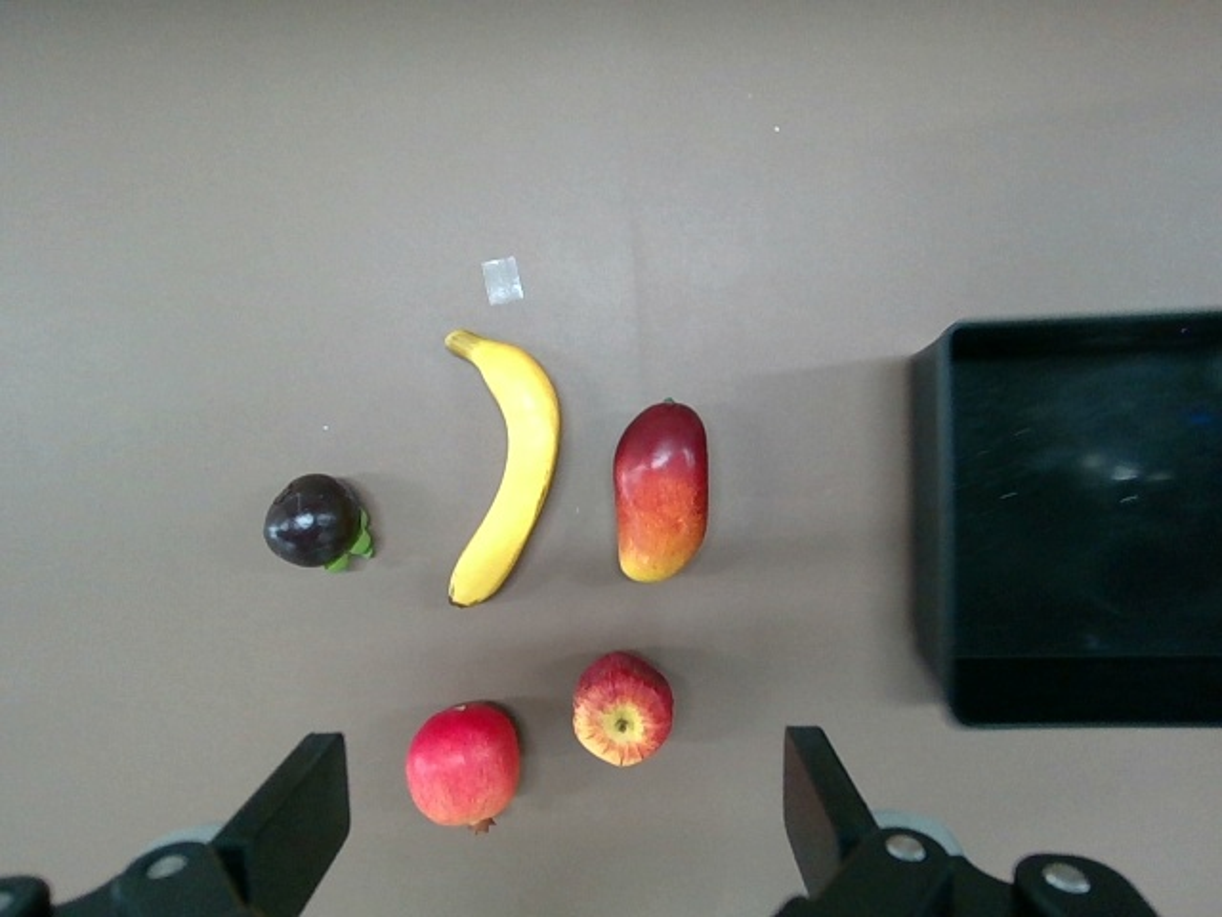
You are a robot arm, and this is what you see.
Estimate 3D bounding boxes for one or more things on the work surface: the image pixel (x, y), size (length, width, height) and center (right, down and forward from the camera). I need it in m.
red apple: [463, 763], [0.074, 0.070, 0.070], [-0.098, 0.203, 0.511] m
yellow banana: [527, 402], [0.185, 0.073, 0.033], [-0.073, 0.006, 0.511] m

